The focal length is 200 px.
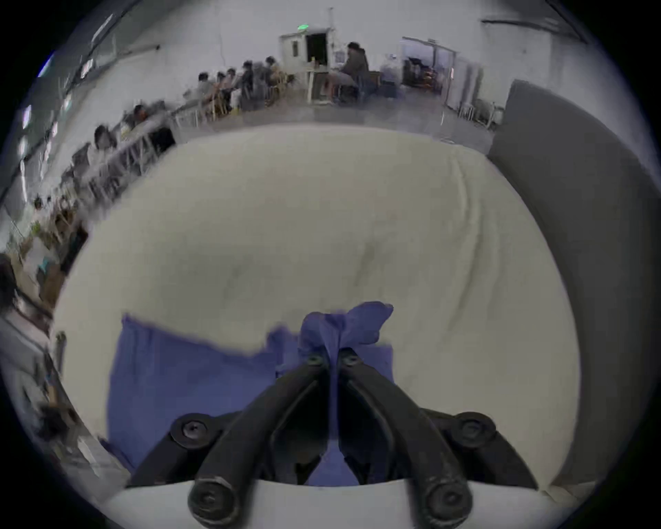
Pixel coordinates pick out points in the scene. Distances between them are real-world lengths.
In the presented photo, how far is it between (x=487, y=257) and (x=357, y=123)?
2762 mm

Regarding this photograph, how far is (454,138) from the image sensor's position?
2302 mm

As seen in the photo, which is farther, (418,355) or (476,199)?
(476,199)

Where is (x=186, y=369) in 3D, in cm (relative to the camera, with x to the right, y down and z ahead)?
(-17.9, 13.0, 17.7)

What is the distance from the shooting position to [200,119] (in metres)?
3.17

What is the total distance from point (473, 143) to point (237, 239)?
383.3 cm

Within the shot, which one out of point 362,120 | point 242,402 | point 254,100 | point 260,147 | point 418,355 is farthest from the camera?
point 254,100

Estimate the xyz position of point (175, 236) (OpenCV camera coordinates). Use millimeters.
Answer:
(-410, -74, 408)

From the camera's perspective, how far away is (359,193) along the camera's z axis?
0.48m

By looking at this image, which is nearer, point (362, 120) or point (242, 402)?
point (242, 402)

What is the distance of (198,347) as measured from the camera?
19.5 cm

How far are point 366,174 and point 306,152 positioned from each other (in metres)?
0.25

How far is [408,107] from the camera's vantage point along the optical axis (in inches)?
128.05

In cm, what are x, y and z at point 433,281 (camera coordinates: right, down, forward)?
(19.3, 3.1, 33.3)

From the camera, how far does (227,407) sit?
6.24 inches

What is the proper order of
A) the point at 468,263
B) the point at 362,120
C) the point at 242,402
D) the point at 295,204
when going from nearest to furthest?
the point at 242,402 < the point at 468,263 < the point at 295,204 < the point at 362,120

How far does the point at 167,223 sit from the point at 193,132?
444.1cm

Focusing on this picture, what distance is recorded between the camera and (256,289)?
0.33 metres

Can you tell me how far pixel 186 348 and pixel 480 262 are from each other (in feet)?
1.83

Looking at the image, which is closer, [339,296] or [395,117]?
[339,296]

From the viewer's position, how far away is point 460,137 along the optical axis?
7.828 feet

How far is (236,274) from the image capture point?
13.55 inches

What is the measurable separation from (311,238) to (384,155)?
46.0 centimetres
